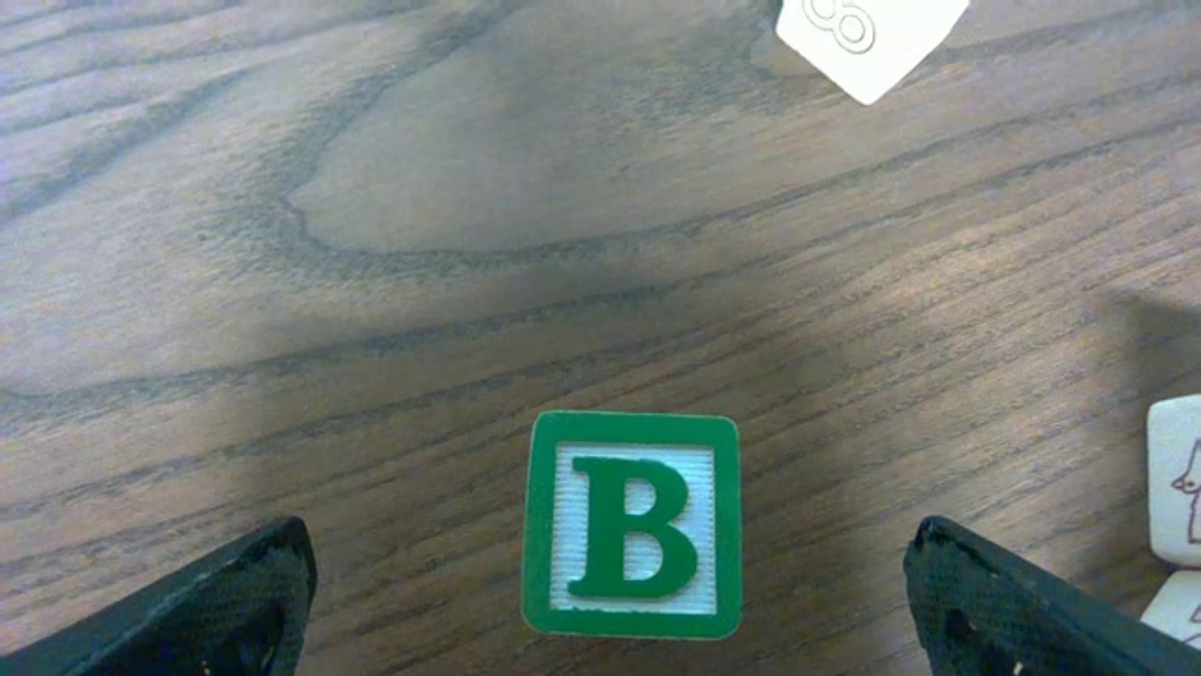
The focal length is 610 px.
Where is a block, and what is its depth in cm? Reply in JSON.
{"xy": [631, 556], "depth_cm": 8.4}
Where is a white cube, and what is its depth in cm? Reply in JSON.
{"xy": [1173, 611], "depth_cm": 10.5}
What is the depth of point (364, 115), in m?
0.14
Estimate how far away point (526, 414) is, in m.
0.12
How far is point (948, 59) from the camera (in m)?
0.14
